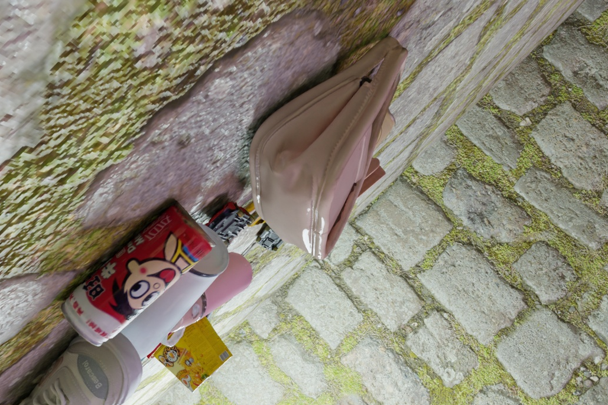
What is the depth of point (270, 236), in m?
0.915
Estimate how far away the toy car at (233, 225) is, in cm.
61.4
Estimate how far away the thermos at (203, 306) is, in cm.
76.3
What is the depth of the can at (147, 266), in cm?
47.2
